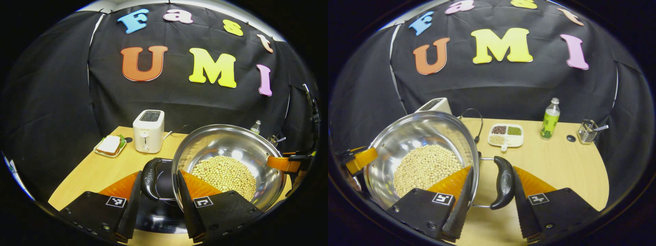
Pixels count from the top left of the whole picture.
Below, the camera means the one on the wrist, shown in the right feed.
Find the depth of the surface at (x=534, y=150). about 42.9 cm
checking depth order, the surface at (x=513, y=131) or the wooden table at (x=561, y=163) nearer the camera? the wooden table at (x=561, y=163)
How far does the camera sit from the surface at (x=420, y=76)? about 58.4 cm
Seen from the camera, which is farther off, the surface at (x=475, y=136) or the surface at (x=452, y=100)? the surface at (x=452, y=100)
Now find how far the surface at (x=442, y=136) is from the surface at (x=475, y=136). about 29.5 cm
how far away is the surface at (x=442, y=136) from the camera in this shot about 21.8 cm
